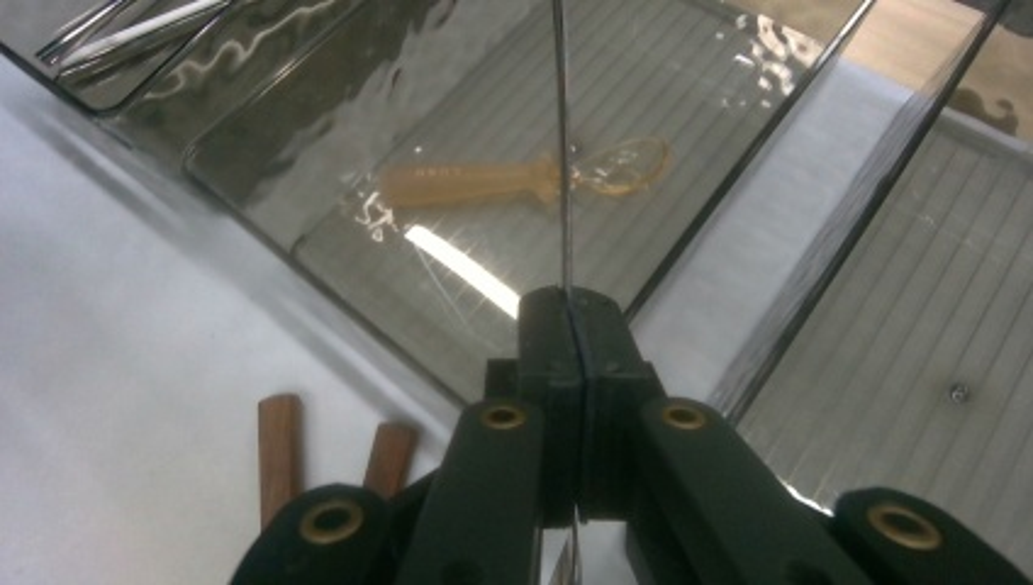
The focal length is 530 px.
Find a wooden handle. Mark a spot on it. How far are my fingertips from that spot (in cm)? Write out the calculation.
Where the fingertips would meet: pixel (557, 323), depth ≈ 11.2 cm
Wooden handle: pixel (281, 408), depth ≈ 21.3 cm
Ahead = object depth − fingertip depth = 21.3 − 11.2 = 10.1 cm
Right of the fingertips ≈ -10.4 cm
Down from the fingertips ≈ 4.0 cm
Straight-line distance = √(ahead² + right² + down²) = √(10.1² + (-10.4)² + 4.0²) = 15.0 cm
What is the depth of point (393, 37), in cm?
22.6
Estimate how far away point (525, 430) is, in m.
0.066
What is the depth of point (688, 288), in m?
0.231
